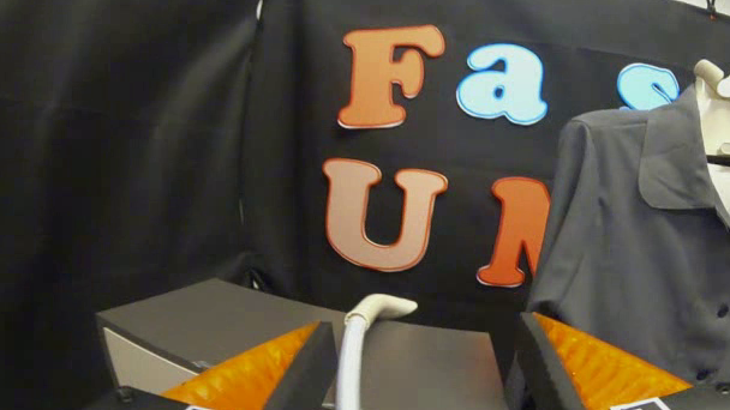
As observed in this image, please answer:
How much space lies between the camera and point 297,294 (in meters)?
1.217

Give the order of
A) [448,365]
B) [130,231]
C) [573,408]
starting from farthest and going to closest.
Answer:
[130,231], [448,365], [573,408]

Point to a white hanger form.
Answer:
(725, 125)

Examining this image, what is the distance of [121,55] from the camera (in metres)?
0.663

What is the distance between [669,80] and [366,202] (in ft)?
3.047

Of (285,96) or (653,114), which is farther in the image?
(285,96)

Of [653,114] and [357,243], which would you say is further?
[357,243]

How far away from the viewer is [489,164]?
0.949 m

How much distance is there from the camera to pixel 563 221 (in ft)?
1.229

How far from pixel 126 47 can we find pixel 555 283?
2.967 feet

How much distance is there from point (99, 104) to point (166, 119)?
21.8 centimetres

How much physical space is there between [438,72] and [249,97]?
0.582m

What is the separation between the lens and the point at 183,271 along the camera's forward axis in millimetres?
963

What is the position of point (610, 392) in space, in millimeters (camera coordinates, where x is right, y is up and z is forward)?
(62, -62, 80)

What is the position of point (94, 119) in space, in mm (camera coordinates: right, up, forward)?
(-561, 174, 644)

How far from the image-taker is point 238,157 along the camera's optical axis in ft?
3.798

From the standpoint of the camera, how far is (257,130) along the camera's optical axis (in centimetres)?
114.7

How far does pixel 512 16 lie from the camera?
0.935 m

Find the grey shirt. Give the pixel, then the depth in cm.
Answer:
[681,269], 31.4 cm

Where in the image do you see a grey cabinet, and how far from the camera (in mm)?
(419, 401), 417 mm
